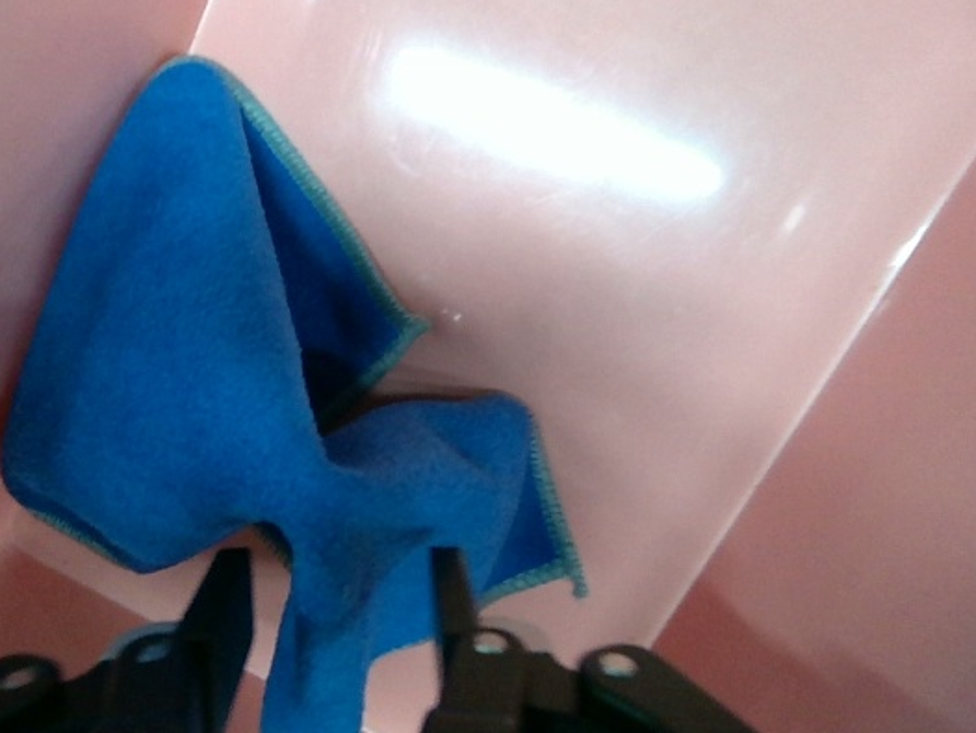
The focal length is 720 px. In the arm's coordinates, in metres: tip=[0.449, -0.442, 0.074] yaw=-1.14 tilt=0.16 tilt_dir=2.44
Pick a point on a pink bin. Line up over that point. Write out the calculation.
Pink bin: pixel (641, 127)
Spot straight below the gripper: (341, 581)
Offset right in the picture ≈ 0.078 m
Offset up in the picture ≈ 0.104 m
Picture right, in the arm's axes = (cos(yaw), sin(yaw)) = (cos(-1.14), sin(-1.14)) = (0.418, -0.909)
Picture up, in the arm's axes = (-sin(yaw), cos(yaw)) = (0.909, 0.418)
Move = offset right × picture right + offset up × picture up = 0.078 × (0.418, -0.909) + 0.104 × (0.909, 0.418) = (0.127, -0.027) m
Goal = tip + move = (0.449, -0.442) + (0.127, -0.027) = (0.576, -0.469) m
Distance to move = √(0.127² + (-0.027)²) = 0.130 m
Lined up already (within 0.02 m)? 0.130 ≥ 0.02, so no
